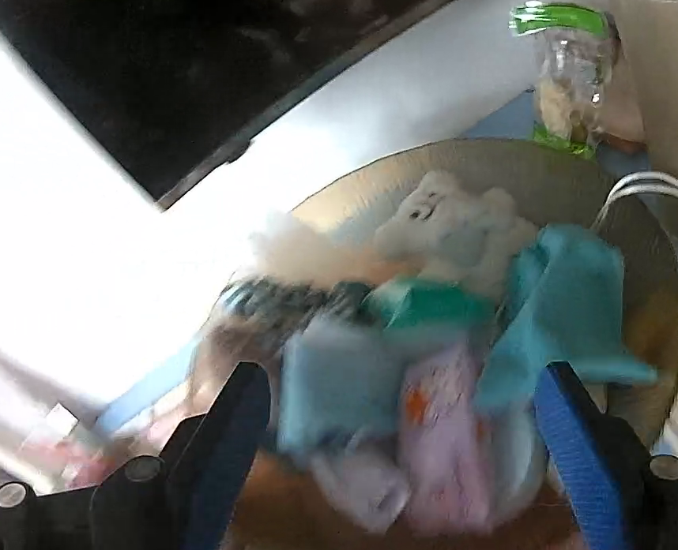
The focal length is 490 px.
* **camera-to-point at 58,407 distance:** 51 cm
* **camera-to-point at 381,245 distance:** 30 cm
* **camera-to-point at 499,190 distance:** 29 cm
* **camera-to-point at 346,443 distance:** 22 cm
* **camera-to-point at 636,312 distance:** 21 cm
